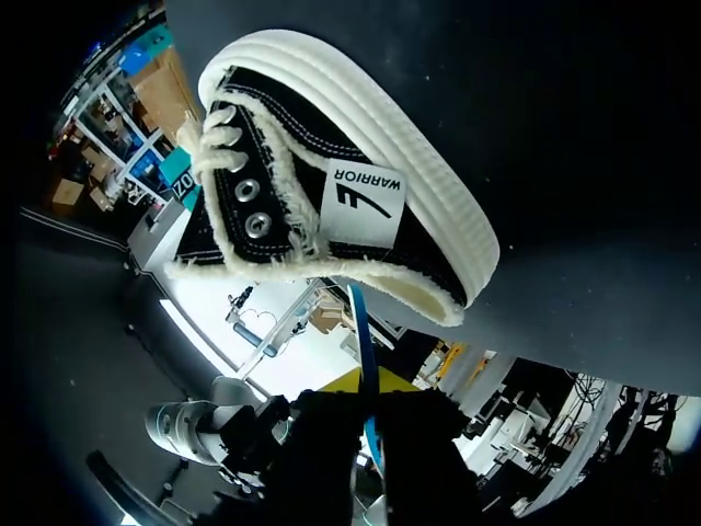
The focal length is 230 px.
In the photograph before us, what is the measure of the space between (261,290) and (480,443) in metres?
4.233

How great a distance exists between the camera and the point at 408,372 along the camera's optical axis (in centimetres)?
183.4

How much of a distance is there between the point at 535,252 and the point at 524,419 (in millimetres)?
4647

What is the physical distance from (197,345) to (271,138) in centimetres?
367.2

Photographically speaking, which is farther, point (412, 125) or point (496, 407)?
point (496, 407)

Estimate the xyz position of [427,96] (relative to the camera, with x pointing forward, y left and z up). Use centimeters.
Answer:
(7.5, -2.8, 8.1)

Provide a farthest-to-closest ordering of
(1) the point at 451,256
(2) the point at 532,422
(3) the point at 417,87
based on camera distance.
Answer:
(2) the point at 532,422, (1) the point at 451,256, (3) the point at 417,87

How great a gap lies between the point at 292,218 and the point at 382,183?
0.040 m

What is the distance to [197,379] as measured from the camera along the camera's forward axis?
8.423ft

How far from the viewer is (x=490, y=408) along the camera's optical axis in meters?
2.522

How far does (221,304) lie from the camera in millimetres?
2862

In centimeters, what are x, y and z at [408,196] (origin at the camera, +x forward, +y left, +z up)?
(9.7, -1.9, 3.7)

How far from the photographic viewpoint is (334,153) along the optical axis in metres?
0.089

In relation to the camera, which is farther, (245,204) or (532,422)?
(532,422)

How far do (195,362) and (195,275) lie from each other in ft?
12.190

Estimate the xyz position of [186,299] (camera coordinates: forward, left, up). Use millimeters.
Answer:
(2661, 2649, -299)

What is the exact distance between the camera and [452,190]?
0.337ft

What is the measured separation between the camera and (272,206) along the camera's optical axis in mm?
87

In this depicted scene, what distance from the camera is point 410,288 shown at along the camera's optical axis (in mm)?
150

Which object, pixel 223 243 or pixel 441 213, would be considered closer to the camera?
pixel 223 243

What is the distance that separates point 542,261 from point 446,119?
88mm

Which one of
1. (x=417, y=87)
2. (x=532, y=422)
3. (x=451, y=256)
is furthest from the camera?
(x=532, y=422)

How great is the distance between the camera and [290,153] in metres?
0.088
